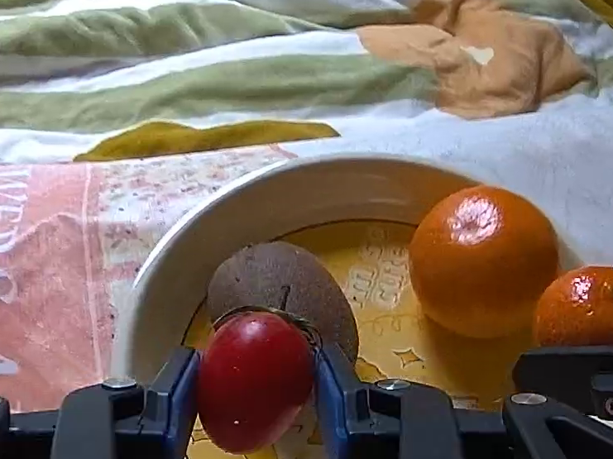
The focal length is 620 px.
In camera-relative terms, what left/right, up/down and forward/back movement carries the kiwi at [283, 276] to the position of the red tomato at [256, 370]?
0.009 m left, 0.013 m down, 0.087 m back
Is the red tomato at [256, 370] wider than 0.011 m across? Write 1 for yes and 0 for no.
1
